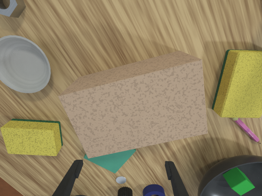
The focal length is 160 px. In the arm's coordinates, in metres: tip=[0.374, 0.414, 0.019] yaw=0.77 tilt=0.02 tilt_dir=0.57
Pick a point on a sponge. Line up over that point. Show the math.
Sponge: at (240, 85)
Going straight down, the gripper lands at: (126, 114)
Error right in the picture ≈ 0.186 m
Error up in the picture ≈ 0.023 m
Picture right, in the arm's axes = (cos(yaw), sin(yaw)) = (cos(0.77), sin(0.77)) = (0.718, 0.696)
Picture up, in the arm's axes = (-sin(yaw), cos(yaw)) = (-0.696, 0.718)
Move = error right × picture right + error up × picture up = 0.186 × (0.718, 0.696) + 0.023 × (-0.696, 0.718) = (0.118, 0.146) m
New position = tip + move = (0.374, 0.414) + (0.118, 0.146) = (0.492, 0.560) m
Length of the move = √(0.118² + 0.146²) = 0.188 m
Already lined up (within 0.02 m)? 0.188 ≥ 0.02, so no
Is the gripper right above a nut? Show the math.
Nut: at (13, 8)
Going straight down, the gripper lands at: (126, 114)
Error right in the picture ≈ -0.161 m
Error up in the picture ≈ 0.131 m
Picture right, in the arm's axes = (cos(yaw), sin(yaw)) = (cos(0.77), sin(0.77)) = (0.718, 0.696)
Picture up, in the arm's axes = (-sin(yaw), cos(yaw)) = (-0.696, 0.718)
Move = error right × picture right + error up × picture up = -0.161 × (0.718, 0.696) + 0.131 × (-0.696, 0.718) = (-0.207, -0.018) m
New position = tip + move = (0.374, 0.414) + (-0.207, -0.018) = (0.167, 0.396) m
Length of the move = √((-0.207)² + (-0.018)²) = 0.208 m
Lined up (within 0.02 m)? 0.208 ≥ 0.02, so no
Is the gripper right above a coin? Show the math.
Coin: at (120, 179)
Going straight down, the gripper lands at: (126, 114)
Error right in the picture ≈ -0.015 m
Error up in the picture ≈ -0.235 m
Picture right, in the arm's axes = (cos(yaw), sin(yaw)) = (cos(0.77), sin(0.77)) = (0.718, 0.696)
Picture up, in the arm's axes = (-sin(yaw), cos(yaw)) = (-0.696, 0.718)
Move = error right × picture right + error up × picture up = -0.015 × (0.718, 0.696) + (-0.235) × (-0.696, 0.718) = (0.153, -0.179) m
New position = tip + move = (0.374, 0.414) + (0.153, -0.179) = (0.527, 0.235) m
Length of the move = √(0.153² + (-0.179)²) = 0.235 m
Lined up (within 0.02 m)? 0.235 ≥ 0.02, so no
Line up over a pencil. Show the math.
Pencil: at (246, 129)
Going straight down, the gripper lands at: (126, 114)
Error right in the picture ≈ 0.245 m
Error up in the picture ≈ -0.080 m
Picture right, in the arm's axes = (cos(yaw), sin(yaw)) = (cos(0.77), sin(0.77)) = (0.718, 0.696)
Picture up, in the arm's axes = (-sin(yaw), cos(yaw)) = (-0.696, 0.718)
Move = error right × picture right + error up × picture up = 0.245 × (0.718, 0.696) + (-0.080) × (-0.696, 0.718) = (0.232, 0.113) m
New position = tip + move = (0.374, 0.414) + (0.232, 0.113) = (0.606, 0.527) m
Length of the move = √(0.232² + 0.113²) = 0.258 m
Already lined up (within 0.02 m)? 0.258 ≥ 0.02, so no
